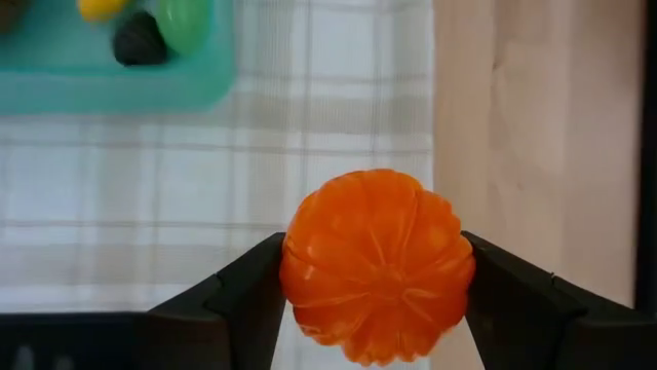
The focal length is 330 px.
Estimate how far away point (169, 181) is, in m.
0.163
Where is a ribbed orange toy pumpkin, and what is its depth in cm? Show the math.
Pixel: (377, 266)
Edges: (293, 220), (463, 314)
Size in the image = sqrt((463 - 293)^2 + (314 - 220)^2) = 194 px
True size ≈ 4.8 cm
Depth = focal length * true size / size in the image = 330 * 4.8 / 194 = 8.2 cm
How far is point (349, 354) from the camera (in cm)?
8.1
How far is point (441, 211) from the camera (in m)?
0.082
